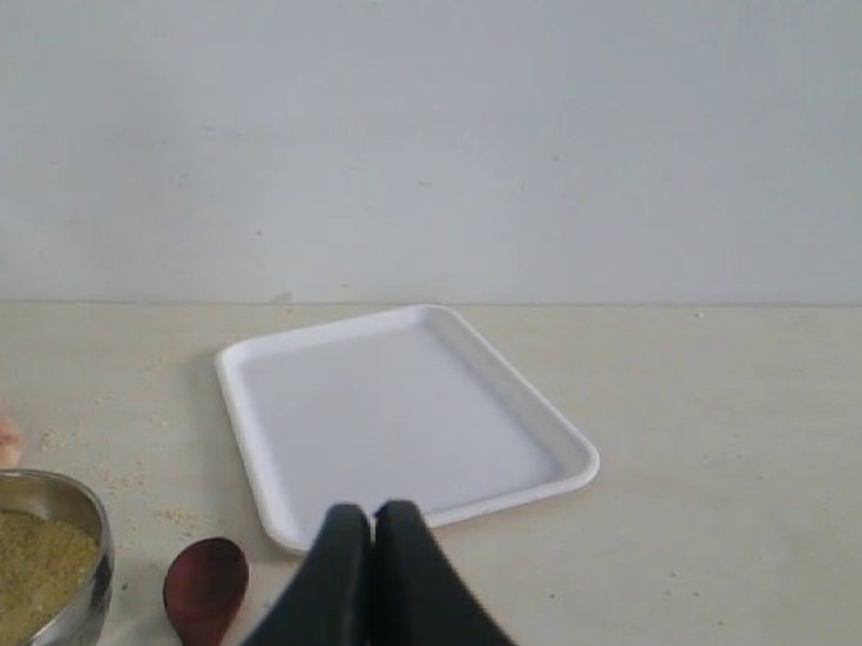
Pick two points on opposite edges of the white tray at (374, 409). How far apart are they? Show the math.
True span ≈ 19.7 cm
Edges: (240, 453), (538, 392)
Apparent span = √((538 − 240)² + (453 − 392)²) = 304 px
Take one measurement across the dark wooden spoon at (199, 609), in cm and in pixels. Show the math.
True span ≈ 3.7 cm
Edges: (163, 594), (230, 623)
Apparent span = √((230 − 163)² + (623 − 594)²) = 73 px
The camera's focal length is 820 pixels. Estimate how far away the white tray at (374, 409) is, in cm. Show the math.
Depth = focal length × true span / apparent span = 820 × 19.7 / 304 = 53.1 cm
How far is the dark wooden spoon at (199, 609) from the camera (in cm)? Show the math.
Depth = focal length × true span / apparent span = 820 × 3.7 / 73 = 41.6 cm
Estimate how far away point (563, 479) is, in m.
0.462
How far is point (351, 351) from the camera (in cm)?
63.3
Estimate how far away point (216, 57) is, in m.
0.616
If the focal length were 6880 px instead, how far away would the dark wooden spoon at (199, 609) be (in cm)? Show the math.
Depth = focal length × true span / apparent span = 6880 × 3.7 / 73 = 348.7 cm
